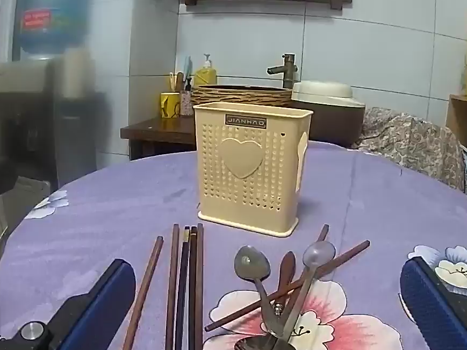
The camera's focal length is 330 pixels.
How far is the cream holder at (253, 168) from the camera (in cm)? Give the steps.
Actual size: about 13.6 cm
Opposite edges: (197, 161), (301, 174)
Size in pixels = sqrt((301 - 197)^2 + (174 - 161)^2) = 105 px
Distance = focal length * actual size / size in pixels = 330 * 13.6 / 105 = 42.7 cm
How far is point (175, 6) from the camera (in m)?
1.375
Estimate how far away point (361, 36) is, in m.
1.332
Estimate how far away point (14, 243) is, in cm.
32.0
